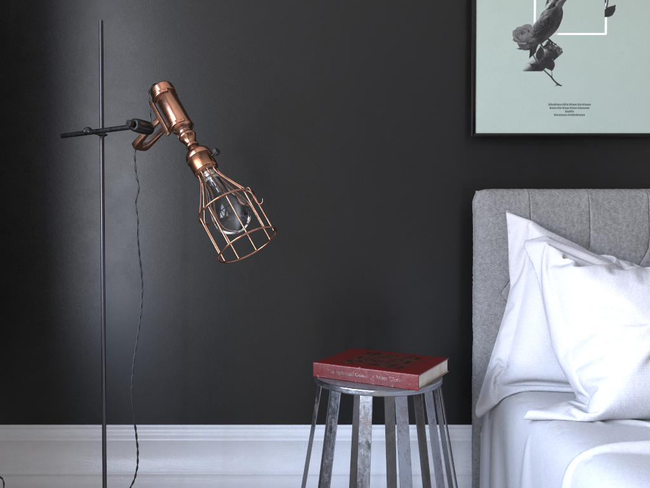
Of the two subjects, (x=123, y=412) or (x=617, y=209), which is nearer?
(x=617, y=209)

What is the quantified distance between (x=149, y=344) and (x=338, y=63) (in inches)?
55.3

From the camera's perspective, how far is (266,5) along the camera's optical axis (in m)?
2.32

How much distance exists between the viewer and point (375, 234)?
234 cm

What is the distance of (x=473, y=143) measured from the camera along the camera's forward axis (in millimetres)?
2335

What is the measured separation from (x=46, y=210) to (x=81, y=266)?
10.9 inches

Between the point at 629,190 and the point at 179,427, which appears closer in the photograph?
the point at 629,190

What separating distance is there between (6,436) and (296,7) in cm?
214

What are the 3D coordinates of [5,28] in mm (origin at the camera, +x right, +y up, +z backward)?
(-1321, 937, -2326)

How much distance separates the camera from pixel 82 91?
2.33 meters

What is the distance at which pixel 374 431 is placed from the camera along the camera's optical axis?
92.4 inches

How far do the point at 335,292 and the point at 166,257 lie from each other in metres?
0.72

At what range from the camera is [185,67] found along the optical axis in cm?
233

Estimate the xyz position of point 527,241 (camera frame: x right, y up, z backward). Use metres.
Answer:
(0.74, 0.05, -2.05)

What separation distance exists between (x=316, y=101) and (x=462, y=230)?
81 cm

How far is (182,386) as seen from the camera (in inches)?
92.7

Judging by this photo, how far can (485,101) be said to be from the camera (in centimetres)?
228

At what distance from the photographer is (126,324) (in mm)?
2350

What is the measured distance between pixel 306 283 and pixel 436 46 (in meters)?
1.12

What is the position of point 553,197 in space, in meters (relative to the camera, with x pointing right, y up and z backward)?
(0.89, 0.22, -2.19)
